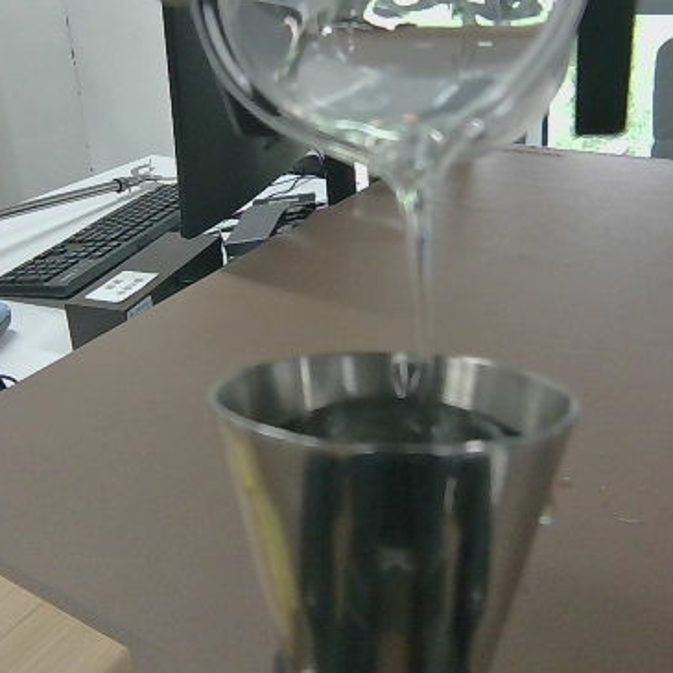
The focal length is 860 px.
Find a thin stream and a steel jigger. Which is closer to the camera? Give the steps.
Thin stream: pixel (415, 275), depth ≈ 85.7 cm
Steel jigger: pixel (395, 528), depth ≈ 9.5 cm
Compare the depths: 9.5 < 85.7
Closer to the camera: steel jigger
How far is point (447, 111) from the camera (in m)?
0.11
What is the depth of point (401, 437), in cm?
12.8
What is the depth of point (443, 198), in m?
1.09
